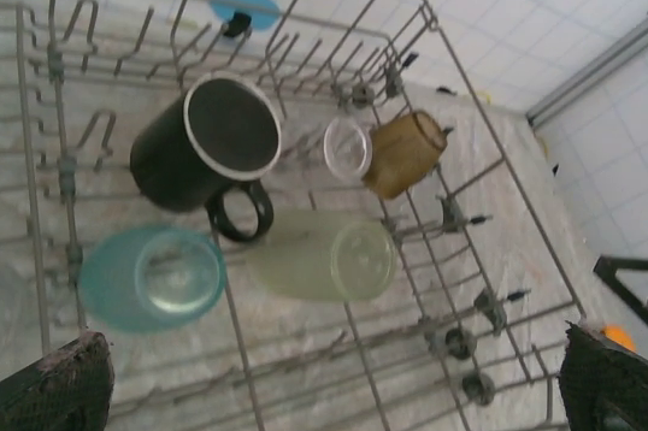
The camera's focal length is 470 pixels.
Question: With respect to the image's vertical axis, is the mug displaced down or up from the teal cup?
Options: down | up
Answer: up

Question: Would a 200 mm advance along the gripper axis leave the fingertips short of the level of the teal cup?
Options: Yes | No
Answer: No

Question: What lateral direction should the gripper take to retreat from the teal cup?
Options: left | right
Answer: right

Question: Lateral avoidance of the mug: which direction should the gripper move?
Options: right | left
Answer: right

